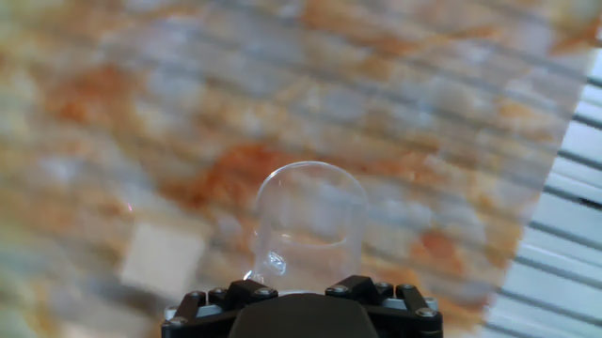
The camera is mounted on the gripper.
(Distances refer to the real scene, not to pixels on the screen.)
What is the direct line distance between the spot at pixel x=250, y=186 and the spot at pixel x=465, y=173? 0.221 meters.
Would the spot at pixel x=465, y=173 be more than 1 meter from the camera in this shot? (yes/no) No.
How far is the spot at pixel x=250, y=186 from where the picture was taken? 0.431 meters.
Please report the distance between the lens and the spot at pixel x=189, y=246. 0.372 meters.
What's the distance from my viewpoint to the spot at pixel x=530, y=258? 0.454 meters.
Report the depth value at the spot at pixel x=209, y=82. 0.422 meters.
